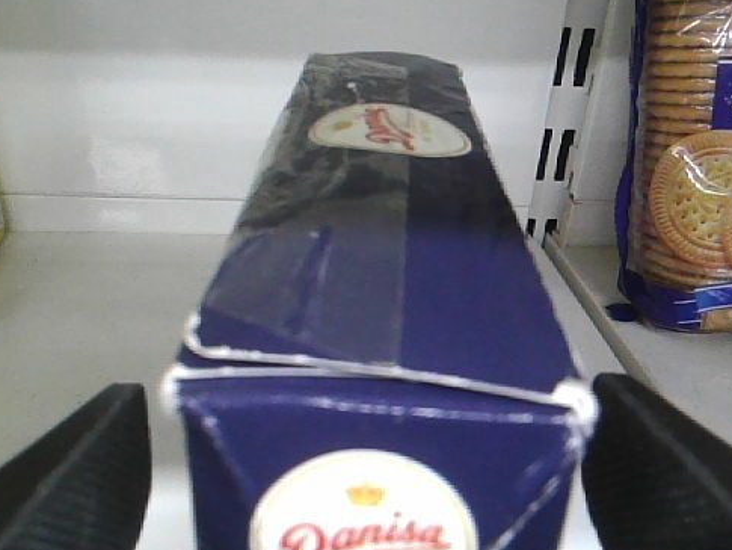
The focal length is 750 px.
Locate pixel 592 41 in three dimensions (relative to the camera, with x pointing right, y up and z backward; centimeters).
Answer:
(10.6, 11.0, -35.0)

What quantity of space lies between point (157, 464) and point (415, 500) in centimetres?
18.5

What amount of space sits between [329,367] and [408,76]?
121 mm

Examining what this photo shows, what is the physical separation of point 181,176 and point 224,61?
0.062 m

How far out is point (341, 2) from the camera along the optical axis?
336 millimetres

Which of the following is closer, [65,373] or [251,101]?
[65,373]

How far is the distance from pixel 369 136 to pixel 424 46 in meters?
0.229

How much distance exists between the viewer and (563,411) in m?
0.073

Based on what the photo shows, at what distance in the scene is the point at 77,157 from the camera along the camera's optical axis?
36.1cm

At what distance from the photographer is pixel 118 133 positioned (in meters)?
0.357

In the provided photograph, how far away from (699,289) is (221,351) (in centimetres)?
26.7

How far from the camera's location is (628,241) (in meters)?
0.314

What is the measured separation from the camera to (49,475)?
8.8 centimetres

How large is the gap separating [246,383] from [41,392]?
21.7 centimetres

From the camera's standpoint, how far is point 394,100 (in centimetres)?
15.9

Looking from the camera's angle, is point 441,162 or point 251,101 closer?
point 441,162

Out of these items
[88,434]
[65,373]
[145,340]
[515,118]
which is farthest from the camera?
[515,118]

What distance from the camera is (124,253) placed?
0.361 meters

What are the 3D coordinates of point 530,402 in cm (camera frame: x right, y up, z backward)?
(1.6, -1.2, -7.4)

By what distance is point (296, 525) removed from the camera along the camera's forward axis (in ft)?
0.260

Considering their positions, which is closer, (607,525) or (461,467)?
(461,467)

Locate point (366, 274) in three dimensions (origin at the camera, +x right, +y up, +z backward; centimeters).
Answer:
(0.0, 0.0, -9.0)

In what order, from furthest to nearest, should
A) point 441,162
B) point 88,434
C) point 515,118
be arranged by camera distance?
1. point 515,118
2. point 441,162
3. point 88,434
